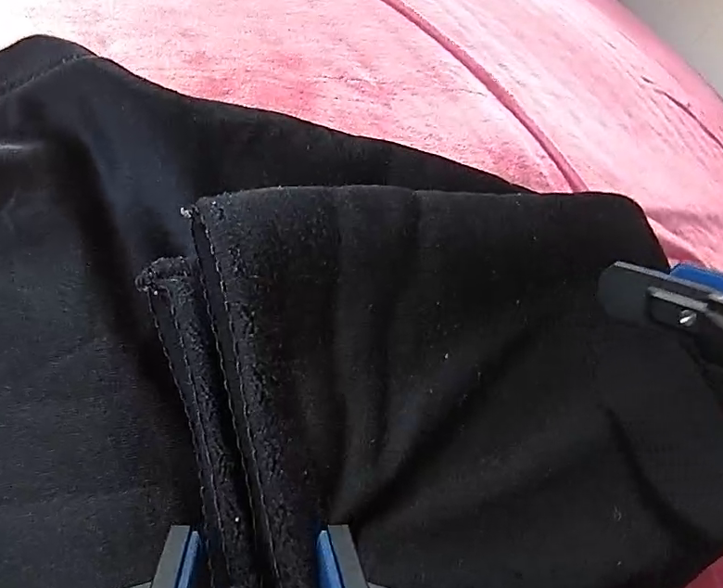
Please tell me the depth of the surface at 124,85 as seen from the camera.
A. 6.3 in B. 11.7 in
A
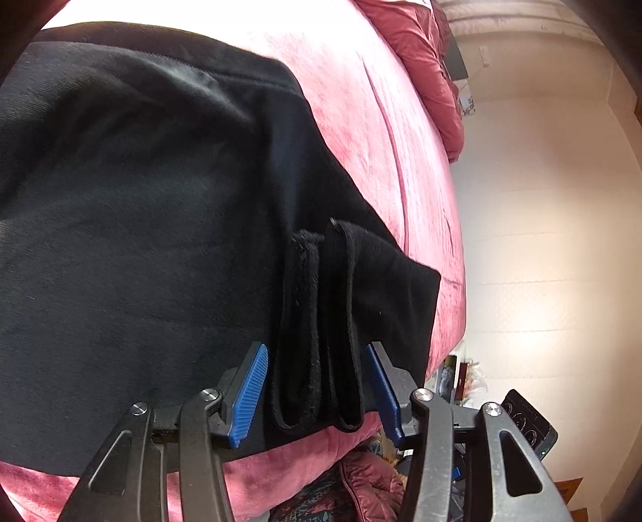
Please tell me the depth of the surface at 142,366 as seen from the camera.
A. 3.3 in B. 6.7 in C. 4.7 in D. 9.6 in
A
